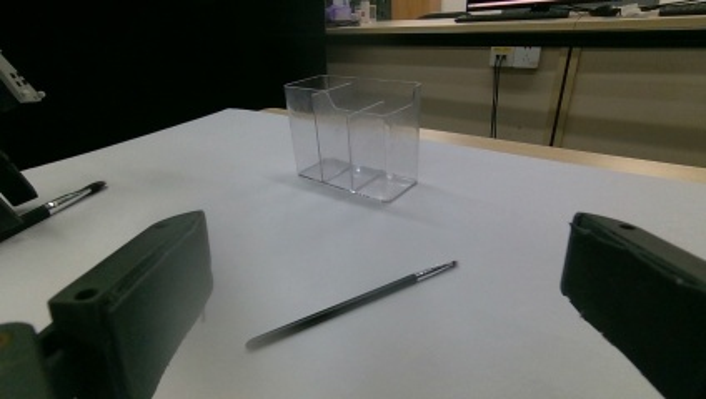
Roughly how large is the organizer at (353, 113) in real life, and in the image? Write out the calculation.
Actual span ≈ 13.2 cm
Edges: (291, 134), (417, 140)
Span in pixels = √((417 − 291)² + (140 − 134)²) = 126 px
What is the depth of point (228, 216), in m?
0.338
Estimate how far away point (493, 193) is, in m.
0.344
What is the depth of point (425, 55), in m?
1.526
